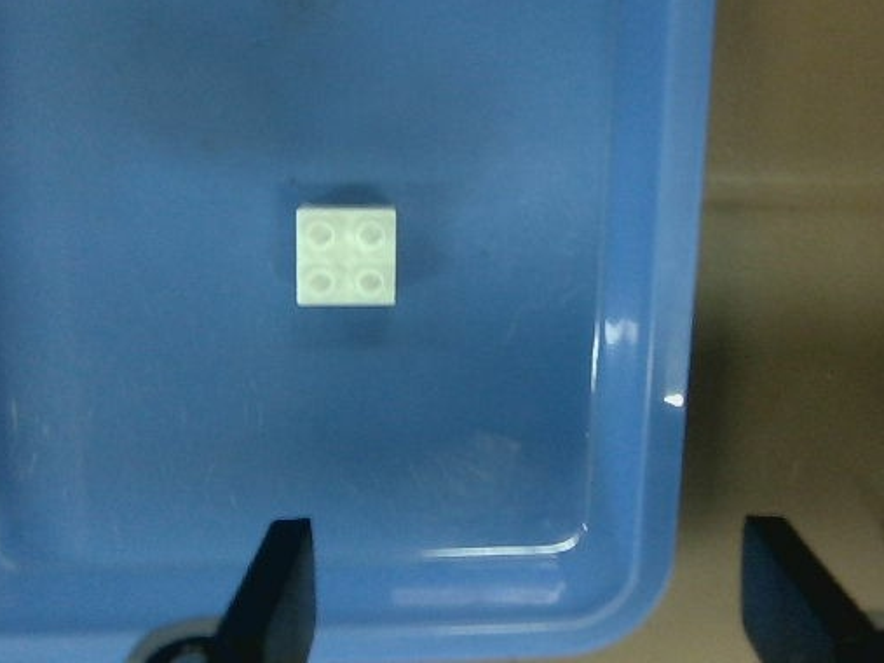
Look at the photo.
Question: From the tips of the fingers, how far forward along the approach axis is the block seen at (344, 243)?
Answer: Around 10.6 centimetres to go.

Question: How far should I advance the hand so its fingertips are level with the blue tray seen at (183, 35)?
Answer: 11.8 centimetres.

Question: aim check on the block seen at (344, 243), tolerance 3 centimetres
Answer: No.

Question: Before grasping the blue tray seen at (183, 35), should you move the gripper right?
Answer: No.

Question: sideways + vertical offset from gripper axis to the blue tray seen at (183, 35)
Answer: Move the gripper 10.7 centimetres to the left and 11.4 centimetres up.

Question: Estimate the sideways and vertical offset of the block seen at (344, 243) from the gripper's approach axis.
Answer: The sideways and vertical offset from the gripper's axis to the block seen at (344, 243) is 5.4 centimetres to the left and 4.7 centimetres up.

